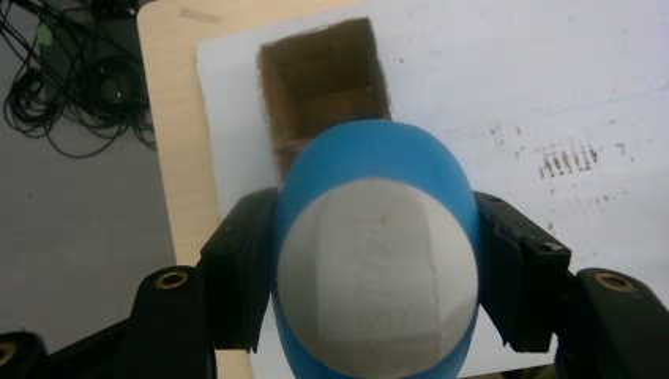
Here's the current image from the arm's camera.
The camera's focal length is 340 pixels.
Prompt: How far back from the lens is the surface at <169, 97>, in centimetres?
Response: 50.2

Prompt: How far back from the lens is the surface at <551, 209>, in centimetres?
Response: 42.2

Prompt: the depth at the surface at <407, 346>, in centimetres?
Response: 6.5

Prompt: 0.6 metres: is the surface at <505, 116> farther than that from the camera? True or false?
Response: false

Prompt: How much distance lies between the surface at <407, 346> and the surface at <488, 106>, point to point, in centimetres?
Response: 43.5

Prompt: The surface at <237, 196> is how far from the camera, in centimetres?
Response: 47.1

